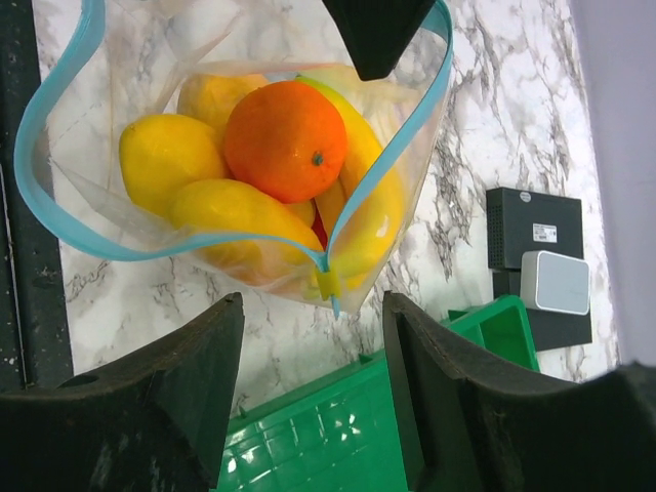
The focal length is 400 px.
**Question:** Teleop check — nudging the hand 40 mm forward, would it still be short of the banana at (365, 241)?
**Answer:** yes

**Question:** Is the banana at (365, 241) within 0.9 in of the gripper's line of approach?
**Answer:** no

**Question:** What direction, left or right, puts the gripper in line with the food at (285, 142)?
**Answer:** left

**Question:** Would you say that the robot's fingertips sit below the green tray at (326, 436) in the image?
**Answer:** no

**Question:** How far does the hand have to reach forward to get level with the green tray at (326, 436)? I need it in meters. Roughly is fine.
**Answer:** approximately 0.03 m

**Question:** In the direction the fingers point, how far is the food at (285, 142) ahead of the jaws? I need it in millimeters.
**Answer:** approximately 101 mm

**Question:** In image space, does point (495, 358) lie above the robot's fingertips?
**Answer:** no

